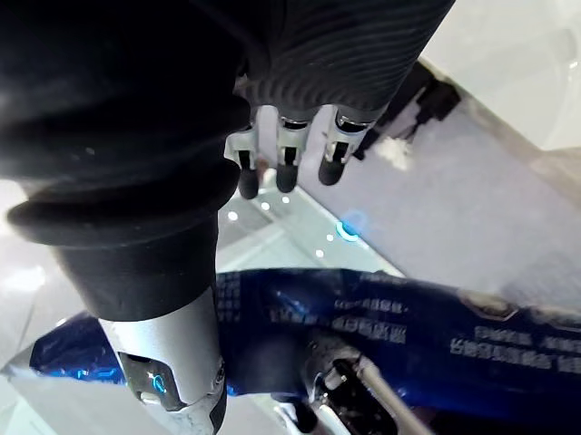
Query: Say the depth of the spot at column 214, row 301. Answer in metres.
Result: I'd estimate 0.089 metres.
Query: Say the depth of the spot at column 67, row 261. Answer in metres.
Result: I'd estimate 0.062 metres.
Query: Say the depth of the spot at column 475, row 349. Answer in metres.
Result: I'd estimate 0.097 metres.
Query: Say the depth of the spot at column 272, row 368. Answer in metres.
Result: I'd estimate 0.122 metres.
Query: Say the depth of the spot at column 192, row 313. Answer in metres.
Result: I'd estimate 0.080 metres.
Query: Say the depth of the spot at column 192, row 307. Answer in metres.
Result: I'd estimate 0.079 metres.
